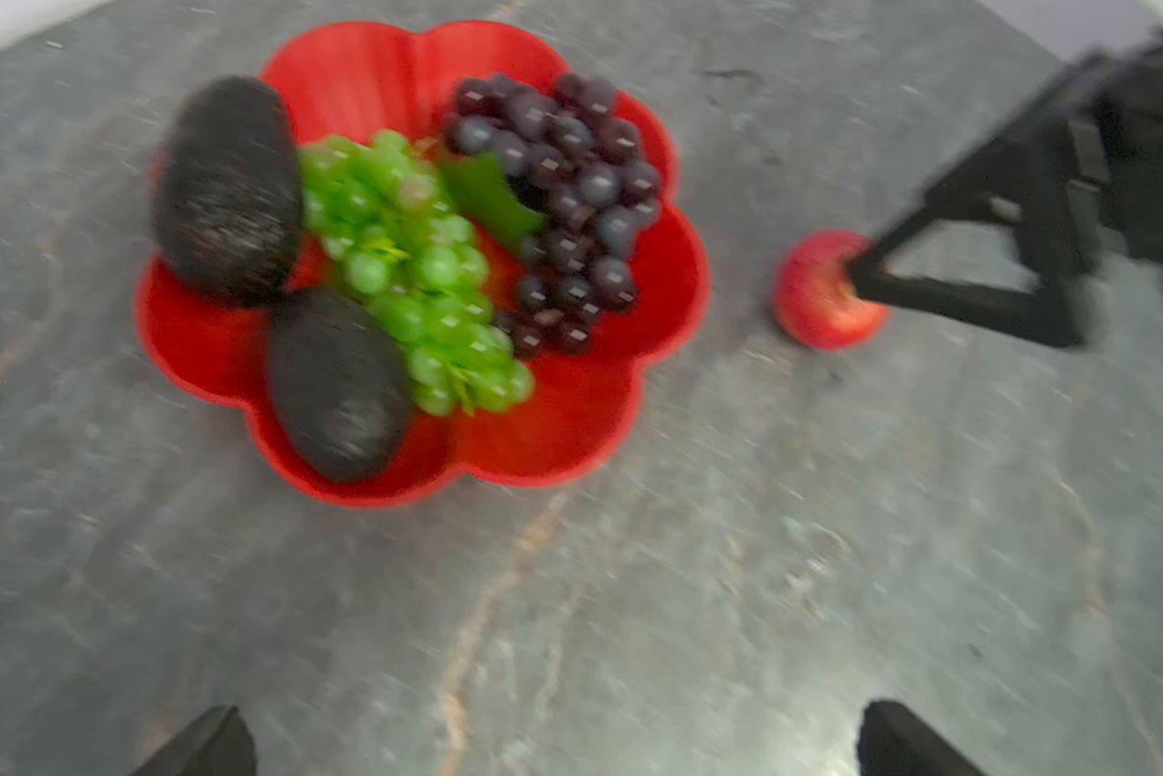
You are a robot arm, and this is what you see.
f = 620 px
How far apart, point to point, are the red scalloped fruit bowl at (362, 76) and the blackish avocado at (228, 194) in metres?
=> The direct distance between the red scalloped fruit bowl at (362, 76) and the blackish avocado at (228, 194) works out to 0.139 metres.
What length does the blackish avocado at (228, 194) have in metres?
=> Based on the photo, the length of the blackish avocado at (228, 194) is estimated at 0.087 metres.
Farther one, the red scalloped fruit bowl at (362, 76) or the blackish avocado at (228, 194)?
=> Depth comparison of the red scalloped fruit bowl at (362, 76) and the blackish avocado at (228, 194): the farther is the red scalloped fruit bowl.
